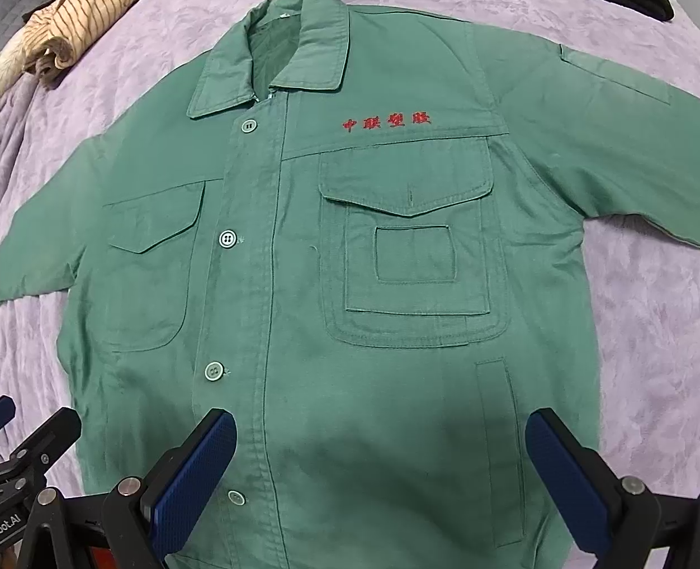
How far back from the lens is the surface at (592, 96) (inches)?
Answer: About 8.6 inches
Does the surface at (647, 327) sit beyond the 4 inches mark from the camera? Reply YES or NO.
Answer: YES
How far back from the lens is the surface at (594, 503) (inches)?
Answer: About 2.0 inches
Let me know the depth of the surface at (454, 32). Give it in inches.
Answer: About 9.9 inches
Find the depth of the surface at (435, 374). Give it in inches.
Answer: About 8.6 inches
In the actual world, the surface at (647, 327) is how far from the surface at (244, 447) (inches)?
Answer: About 12.9 inches
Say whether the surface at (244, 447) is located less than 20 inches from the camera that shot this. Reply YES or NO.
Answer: YES
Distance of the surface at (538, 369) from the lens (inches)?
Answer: About 7.9 inches
